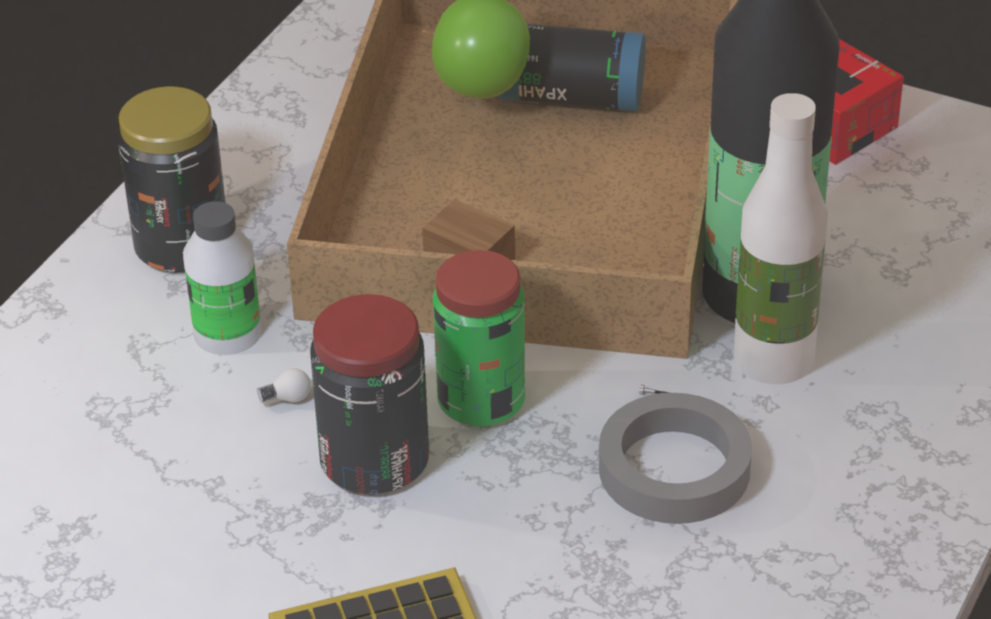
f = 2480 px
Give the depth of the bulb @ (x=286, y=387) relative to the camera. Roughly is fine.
1.8 m
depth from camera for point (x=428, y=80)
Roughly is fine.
2.1 m
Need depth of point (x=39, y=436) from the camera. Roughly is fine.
1.8 m
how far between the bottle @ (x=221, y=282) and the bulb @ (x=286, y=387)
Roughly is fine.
0.1 m
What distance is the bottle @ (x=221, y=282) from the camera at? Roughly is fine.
1.8 m
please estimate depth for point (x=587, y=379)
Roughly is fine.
1.8 m
